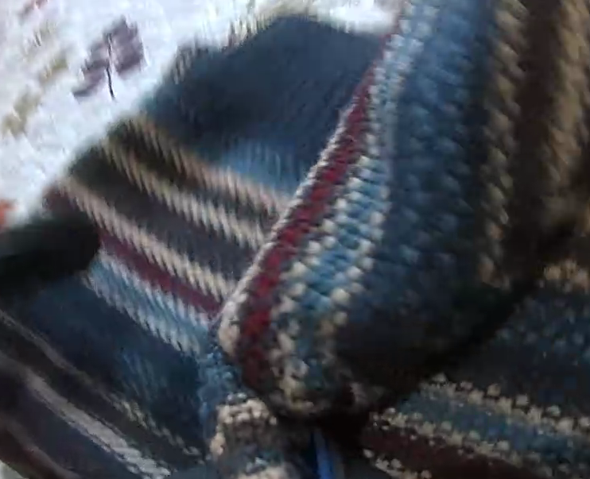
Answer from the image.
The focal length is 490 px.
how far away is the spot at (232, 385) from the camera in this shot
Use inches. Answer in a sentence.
I'd say 4.6in.
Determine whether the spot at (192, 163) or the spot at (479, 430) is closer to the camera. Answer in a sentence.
The spot at (479, 430) is in front.
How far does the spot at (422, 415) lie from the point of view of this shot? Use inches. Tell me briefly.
Around 4.2in.
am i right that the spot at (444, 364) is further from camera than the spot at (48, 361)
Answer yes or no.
no
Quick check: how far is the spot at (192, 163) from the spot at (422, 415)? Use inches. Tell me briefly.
Roughly 6.1in in a straight line.
